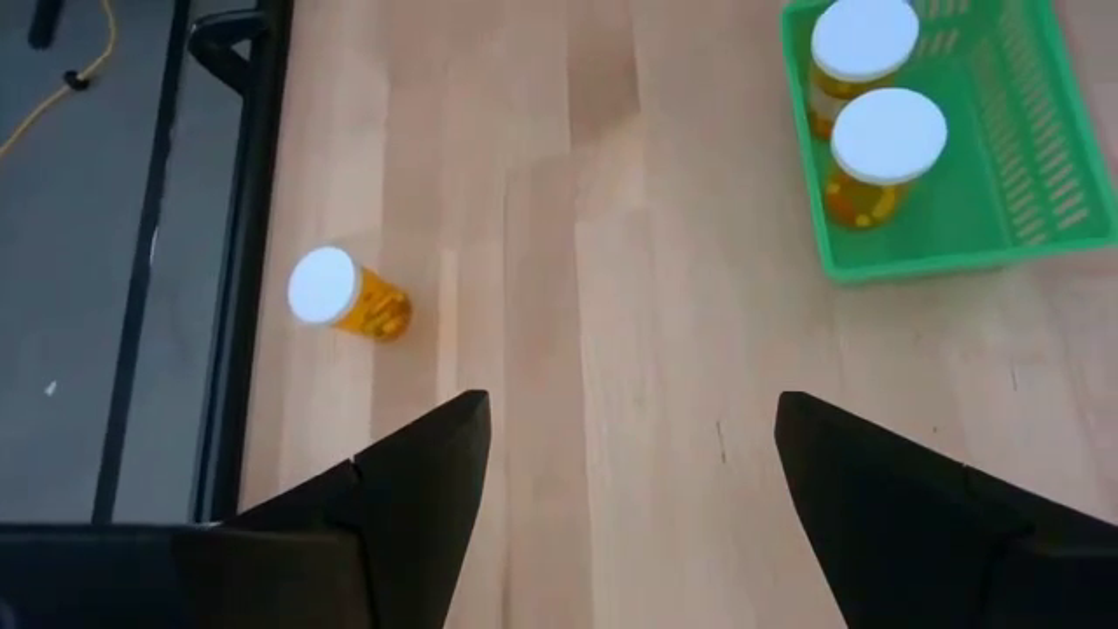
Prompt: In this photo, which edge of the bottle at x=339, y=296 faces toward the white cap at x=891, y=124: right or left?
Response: right

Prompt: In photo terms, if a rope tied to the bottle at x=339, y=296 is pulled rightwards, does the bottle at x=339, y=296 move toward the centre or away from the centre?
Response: toward the centre

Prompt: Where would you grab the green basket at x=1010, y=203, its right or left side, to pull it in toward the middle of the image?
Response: left

